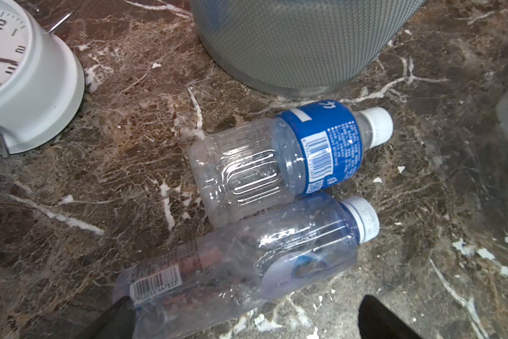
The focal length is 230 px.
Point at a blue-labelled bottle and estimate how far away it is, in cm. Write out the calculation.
Location: (259, 164)
Endpoints: (280, 114), (308, 193)
Apparent size = √((308 - 280)² + (193 - 114)²) = 84 px
Physical size ≈ 5.8 cm
Distance = focal length · physical size / apparent size = 230 · 5.8 / 84 = 15.9 cm
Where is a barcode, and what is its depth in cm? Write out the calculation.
Location: (317, 145)
Endpoints: (314, 134), (322, 178)
Apparent size = √((322 - 314)² + (178 - 134)²) = 45 px
Physical size ≈ 2.9 cm
Distance = focal length · physical size / apparent size = 230 · 2.9 / 45 = 14.8 cm
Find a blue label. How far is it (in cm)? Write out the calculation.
Location: (324, 124)
Endpoints: (312, 103), (337, 182)
Apparent size = √((337 - 312)² + (182 - 103)²) = 83 px
Physical size ≈ 5.8 cm
Distance = focal length · physical size / apparent size = 230 · 5.8 / 83 = 16.1 cm
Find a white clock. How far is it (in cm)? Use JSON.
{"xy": [1, 75], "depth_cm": 17.3}
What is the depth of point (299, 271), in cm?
14.6
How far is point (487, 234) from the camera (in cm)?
21.6
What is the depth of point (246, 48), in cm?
19.5
